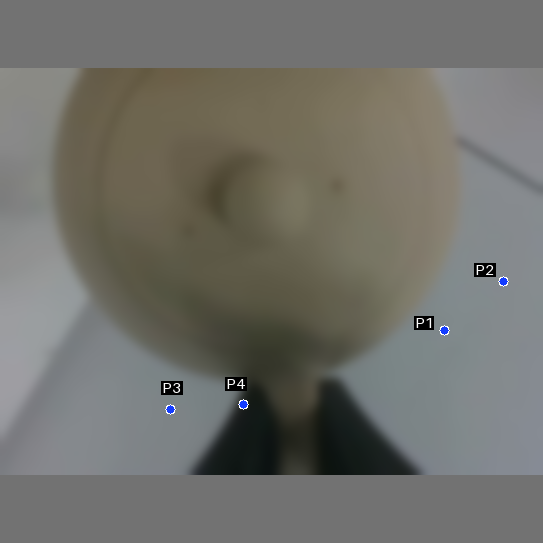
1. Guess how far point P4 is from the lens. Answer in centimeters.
10.3 cm
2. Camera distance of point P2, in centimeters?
30.4 cm
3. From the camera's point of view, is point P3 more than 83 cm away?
no
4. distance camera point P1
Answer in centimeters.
31.5 cm
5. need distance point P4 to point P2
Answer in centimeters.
24.7 cm
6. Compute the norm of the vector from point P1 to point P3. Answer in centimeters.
18.0 cm
